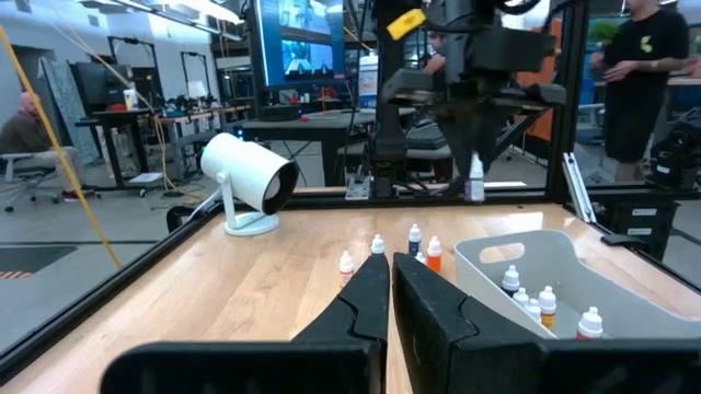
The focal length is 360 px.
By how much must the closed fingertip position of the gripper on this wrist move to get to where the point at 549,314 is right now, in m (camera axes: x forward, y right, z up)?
(0.219, 0.173, -0.088)

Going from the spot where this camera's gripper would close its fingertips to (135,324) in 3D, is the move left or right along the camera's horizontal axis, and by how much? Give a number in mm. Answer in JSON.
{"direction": "left", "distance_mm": 263}

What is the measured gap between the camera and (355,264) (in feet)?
1.708

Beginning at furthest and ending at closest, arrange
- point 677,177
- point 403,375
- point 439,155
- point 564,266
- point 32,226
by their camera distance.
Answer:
point 32,226 → point 439,155 → point 677,177 → point 564,266 → point 403,375

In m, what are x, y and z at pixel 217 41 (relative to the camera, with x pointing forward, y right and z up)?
(4.235, -1.637, 1.919)

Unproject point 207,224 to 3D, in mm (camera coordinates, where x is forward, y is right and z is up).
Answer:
(698, -288, -48)

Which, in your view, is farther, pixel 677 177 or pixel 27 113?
pixel 27 113

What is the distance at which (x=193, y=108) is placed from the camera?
373.3 centimetres

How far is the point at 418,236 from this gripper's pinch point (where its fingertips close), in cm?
42.9

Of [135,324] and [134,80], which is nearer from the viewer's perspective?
[135,324]

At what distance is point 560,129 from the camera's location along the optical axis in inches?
25.98

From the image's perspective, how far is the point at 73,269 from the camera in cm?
207.1

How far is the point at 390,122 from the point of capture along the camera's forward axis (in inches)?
27.98

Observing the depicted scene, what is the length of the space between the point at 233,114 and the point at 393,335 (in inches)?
170.08

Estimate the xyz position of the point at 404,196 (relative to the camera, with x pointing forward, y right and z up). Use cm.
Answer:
(77.2, 11.1, 0.9)

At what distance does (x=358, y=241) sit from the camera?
0.595 meters

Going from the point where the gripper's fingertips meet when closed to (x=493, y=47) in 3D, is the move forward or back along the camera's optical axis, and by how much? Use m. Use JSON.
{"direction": "forward", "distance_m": 0.198}

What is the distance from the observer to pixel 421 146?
1.049m

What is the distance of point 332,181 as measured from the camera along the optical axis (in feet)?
4.131

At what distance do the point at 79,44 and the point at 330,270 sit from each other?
444.6 centimetres

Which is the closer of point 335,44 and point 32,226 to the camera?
point 335,44

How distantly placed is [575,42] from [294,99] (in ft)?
3.536

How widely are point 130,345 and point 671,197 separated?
0.875 m

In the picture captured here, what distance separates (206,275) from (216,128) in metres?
3.865

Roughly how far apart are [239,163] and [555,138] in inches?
22.94

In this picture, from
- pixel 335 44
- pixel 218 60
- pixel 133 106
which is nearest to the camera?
pixel 335 44

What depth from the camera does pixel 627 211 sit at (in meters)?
0.664
